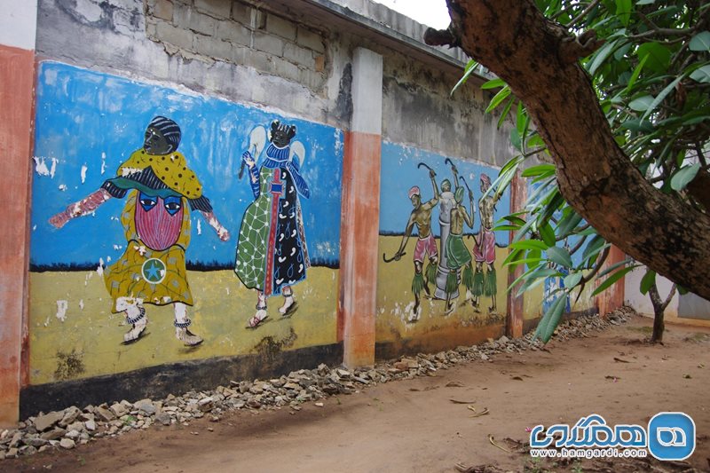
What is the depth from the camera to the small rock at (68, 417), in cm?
345.1
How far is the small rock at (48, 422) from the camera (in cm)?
334.0
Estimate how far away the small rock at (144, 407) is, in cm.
381.6
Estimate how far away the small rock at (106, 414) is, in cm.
361.3
